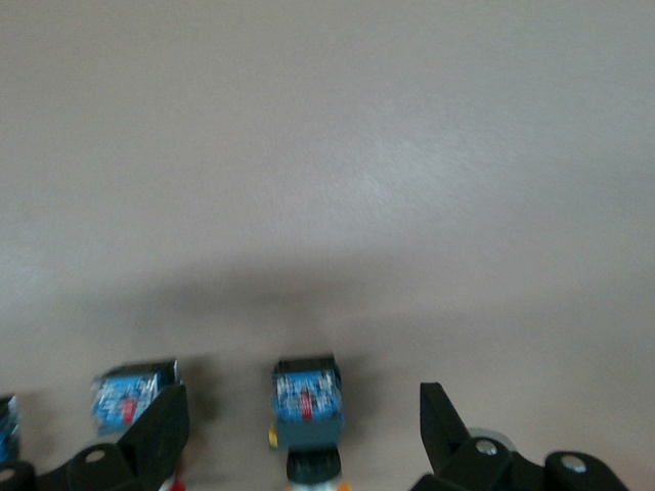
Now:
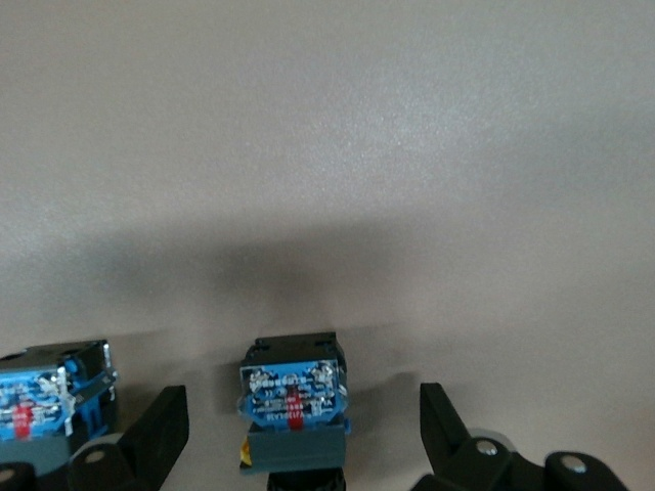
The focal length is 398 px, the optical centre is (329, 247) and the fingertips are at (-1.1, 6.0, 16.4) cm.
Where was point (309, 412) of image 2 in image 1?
[316, 410]
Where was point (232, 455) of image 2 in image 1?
[265, 439]
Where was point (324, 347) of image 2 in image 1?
[325, 362]
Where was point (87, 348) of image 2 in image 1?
[166, 363]
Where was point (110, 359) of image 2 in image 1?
[177, 372]
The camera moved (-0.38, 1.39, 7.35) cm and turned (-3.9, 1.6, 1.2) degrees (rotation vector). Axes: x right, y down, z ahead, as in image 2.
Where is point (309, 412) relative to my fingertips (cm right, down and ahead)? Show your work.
Match in image 1: (316, 410)
Lens distortion: small
Without the rotation = (316, 410) rotated by (3.9, -1.6, -1.2) degrees = (308, 380)
Disparity in y = 380 - 412 = -32 px
Pixels from centre = 380 - 247 = 133 px
Depth = (focal length · move down - pixels from centre · move ahead) / disparity = (398 · 1.39 - 133 · 7.35) / (-32) = (553.22 - 977.55) / (-32) = -424.33 / (-32) = 13.3 cm
Right of the camera = (x - centre x) · depth / focal length = (309 - 329) · 13.3 / 398 = -0.7 cm
Down from the camera = (y - centre y) · depth / focal length = (412 - 247) · 13.3 / 398 = 5.5 cm
Offset = (right, down, depth) - fingertips = (-0.7, 5.5, 13.3) - (-1.1, 6.0, 16.4) = (0.4, -0.5, -3.1) cm
If I closed now, would that point be between the fingertips? maybe
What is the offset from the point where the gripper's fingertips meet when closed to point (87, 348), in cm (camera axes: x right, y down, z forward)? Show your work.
Match in image 1: (166, 363)
Lens distortion: small
Without the rotation = (166, 363) rotated by (3.9, -1.6, -1.2) degrees = (158, 339)
Disparity in x = 158 - 87 = 71 px
Pixels from centre = 158 - 329 = -171 px
Depth = (focal length · move right - pixels from centre · move ahead) / disparity = (398 · (-0.38) - (-171) · 7.35) / 71 = (-151.24 - (-1256.85)) / 71 = 1105.61 / 71 = 15.6 cm
Right of the camera = (x - centre x) · depth / focal length = (87 - 329) · 15.6 / 398 = -9.5 cm
Down from the camera = (y - centre y) · depth / focal length = (348 - 247) · 15.6 / 398 = 4.0 cm
Offset = (right, down, depth) - fingertips = (-9.5, 4.0, 15.6) - (-1.1, 6.0, 16.4) = (-8.4, -2.0, -0.8) cm
If I closed now, would that point be between the fingertips? no
